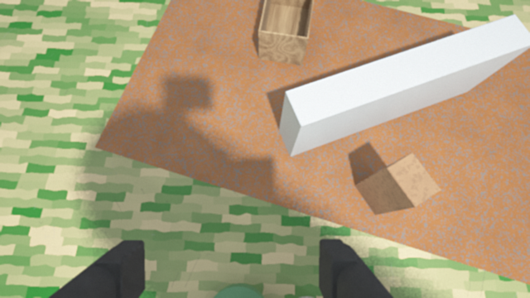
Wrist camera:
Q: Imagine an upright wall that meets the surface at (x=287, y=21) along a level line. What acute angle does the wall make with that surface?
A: about 90 deg
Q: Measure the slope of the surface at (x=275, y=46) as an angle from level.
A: about 90 deg
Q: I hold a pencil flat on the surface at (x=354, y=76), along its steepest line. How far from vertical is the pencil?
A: about 90 deg
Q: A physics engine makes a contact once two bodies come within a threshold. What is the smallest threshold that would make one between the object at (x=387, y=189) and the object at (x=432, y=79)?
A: about 49 millimetres
